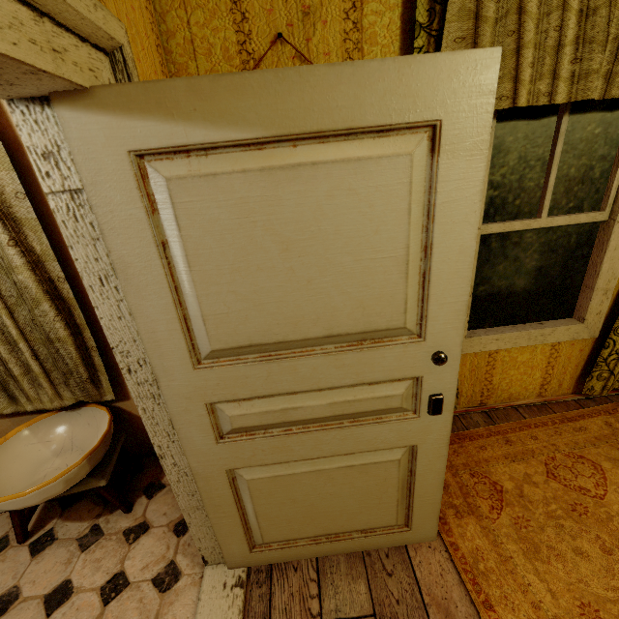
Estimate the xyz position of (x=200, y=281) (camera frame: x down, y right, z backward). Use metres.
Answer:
(-0.09, -0.34, -0.96)

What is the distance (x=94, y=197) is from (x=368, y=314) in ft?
2.88

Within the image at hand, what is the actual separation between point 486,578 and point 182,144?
2.21 m

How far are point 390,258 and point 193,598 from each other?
1900mm

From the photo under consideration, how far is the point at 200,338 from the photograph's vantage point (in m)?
1.06

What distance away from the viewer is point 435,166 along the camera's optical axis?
0.88m

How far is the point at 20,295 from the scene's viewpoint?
5.70ft

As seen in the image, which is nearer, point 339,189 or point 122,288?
point 339,189

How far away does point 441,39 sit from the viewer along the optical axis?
1332 mm

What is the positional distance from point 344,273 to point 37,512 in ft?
8.63

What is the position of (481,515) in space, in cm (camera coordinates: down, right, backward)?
(117, 98, -176)

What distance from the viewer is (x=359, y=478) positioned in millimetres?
1399

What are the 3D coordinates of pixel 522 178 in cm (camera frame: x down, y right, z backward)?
(-78, 126, -183)

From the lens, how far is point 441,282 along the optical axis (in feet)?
3.36

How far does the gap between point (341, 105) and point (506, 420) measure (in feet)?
8.27

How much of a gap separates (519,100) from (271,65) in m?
1.15

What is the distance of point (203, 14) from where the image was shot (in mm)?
1351

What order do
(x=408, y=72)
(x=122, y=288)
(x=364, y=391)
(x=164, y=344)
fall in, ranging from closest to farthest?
1. (x=408, y=72)
2. (x=122, y=288)
3. (x=164, y=344)
4. (x=364, y=391)

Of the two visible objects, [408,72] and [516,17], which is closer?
[408,72]

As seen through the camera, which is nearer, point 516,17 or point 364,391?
point 364,391

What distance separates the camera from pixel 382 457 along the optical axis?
136 cm

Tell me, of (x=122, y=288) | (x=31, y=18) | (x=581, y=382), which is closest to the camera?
(x=31, y=18)

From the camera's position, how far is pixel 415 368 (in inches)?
45.9
